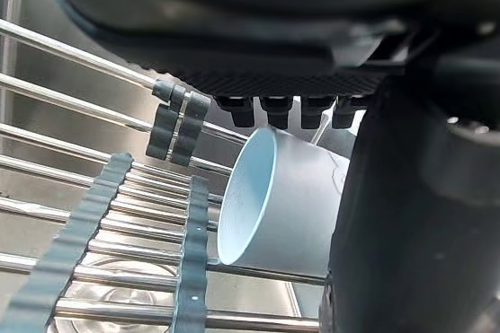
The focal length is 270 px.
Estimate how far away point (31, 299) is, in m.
0.089
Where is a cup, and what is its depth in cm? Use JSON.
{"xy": [278, 215], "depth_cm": 10.7}
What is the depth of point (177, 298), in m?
0.117
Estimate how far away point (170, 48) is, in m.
0.053
